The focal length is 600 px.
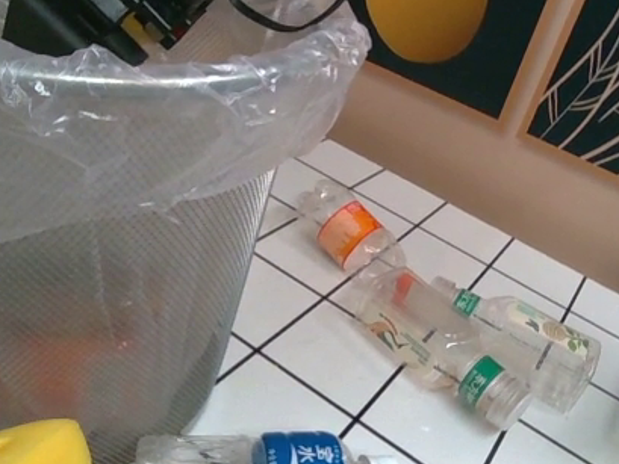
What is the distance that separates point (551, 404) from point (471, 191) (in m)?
0.386

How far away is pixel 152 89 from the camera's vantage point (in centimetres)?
21.3

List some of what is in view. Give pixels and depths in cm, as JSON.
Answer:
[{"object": "bin", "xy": [233, 230], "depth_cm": 31.6}]

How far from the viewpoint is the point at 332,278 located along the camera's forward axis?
59.9cm

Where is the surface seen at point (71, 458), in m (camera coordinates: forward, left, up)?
(0.093, 0.035, -0.034)

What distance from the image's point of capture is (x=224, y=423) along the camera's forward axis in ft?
1.437

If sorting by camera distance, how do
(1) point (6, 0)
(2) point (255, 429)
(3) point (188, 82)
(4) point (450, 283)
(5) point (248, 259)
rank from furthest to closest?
(4) point (450, 283) → (2) point (255, 429) → (1) point (6, 0) → (5) point (248, 259) → (3) point (188, 82)

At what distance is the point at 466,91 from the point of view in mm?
791

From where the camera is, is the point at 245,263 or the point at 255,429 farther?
the point at 255,429

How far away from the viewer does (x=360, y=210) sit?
1.997 feet

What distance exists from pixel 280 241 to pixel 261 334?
0.466 feet

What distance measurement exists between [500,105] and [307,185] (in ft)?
0.908

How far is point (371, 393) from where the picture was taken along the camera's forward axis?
0.486 m

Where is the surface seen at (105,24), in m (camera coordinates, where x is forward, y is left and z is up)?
(0.294, 0.096, 0.098)

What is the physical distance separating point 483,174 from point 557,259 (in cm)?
15.5

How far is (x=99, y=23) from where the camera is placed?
0.294 metres

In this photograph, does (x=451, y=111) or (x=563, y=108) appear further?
(x=451, y=111)

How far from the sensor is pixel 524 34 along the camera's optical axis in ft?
2.370
